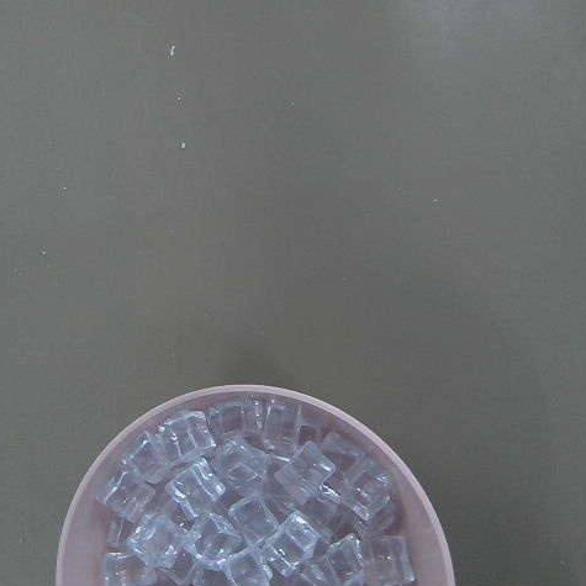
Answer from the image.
**Question:** I'd like the distance from the camera to the ice at 309,469.
**Answer:** 317 millimetres

**Question:** How wide is the ice at 309,469, so I know how far to open the claw?
**Answer:** 28 millimetres

